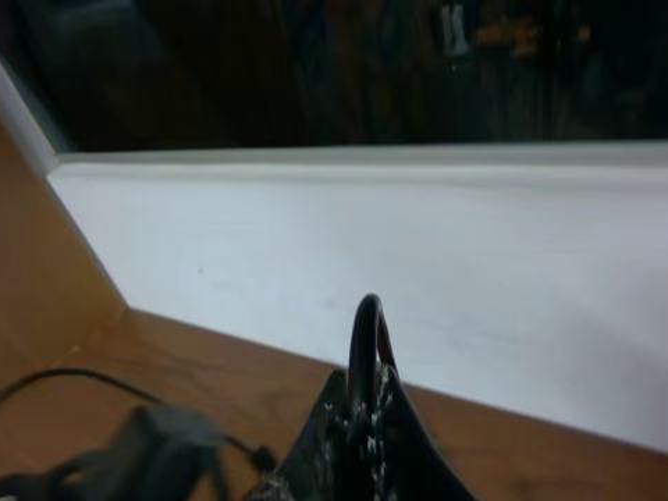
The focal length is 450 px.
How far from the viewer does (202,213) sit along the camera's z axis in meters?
0.721

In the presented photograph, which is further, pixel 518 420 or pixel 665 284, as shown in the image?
pixel 518 420

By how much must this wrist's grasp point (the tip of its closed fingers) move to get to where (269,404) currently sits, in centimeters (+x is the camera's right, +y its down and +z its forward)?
(-10.9, 22.0, 65.8)

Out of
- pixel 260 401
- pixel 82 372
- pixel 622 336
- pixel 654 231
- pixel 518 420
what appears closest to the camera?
pixel 654 231

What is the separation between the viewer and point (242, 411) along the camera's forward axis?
0.753 meters

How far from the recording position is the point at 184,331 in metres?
0.976

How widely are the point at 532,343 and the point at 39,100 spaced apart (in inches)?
38.21

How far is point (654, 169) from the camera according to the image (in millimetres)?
367

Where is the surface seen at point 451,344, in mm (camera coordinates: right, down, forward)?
(160, 127, 607)

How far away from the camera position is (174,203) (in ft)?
2.450

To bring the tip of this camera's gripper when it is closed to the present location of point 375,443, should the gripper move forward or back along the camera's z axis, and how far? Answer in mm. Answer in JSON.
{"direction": "back", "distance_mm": 26}

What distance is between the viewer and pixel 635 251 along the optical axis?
407 millimetres

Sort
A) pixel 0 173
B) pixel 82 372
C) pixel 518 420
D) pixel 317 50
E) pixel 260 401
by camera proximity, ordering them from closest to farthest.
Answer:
pixel 518 420
pixel 260 401
pixel 0 173
pixel 82 372
pixel 317 50

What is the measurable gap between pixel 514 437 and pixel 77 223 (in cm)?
93.4

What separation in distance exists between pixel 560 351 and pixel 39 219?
38.26 inches

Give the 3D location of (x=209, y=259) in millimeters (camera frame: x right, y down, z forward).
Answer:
(-216, 16, 794)

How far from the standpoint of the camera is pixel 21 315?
3.011 ft

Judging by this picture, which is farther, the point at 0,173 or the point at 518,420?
the point at 0,173

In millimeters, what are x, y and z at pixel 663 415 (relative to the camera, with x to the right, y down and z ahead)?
(377, 189, 500)

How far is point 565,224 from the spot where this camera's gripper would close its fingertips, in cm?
40.3

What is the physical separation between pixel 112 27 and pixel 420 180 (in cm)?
59.6

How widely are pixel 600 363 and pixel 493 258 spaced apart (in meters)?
0.177

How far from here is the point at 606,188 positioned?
391mm

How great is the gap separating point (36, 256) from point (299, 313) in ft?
1.923

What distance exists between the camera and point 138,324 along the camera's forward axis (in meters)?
1.039

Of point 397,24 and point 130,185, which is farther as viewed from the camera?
point 397,24

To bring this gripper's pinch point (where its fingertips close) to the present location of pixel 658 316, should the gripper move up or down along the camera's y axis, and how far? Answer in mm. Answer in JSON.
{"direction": "down", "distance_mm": 31}
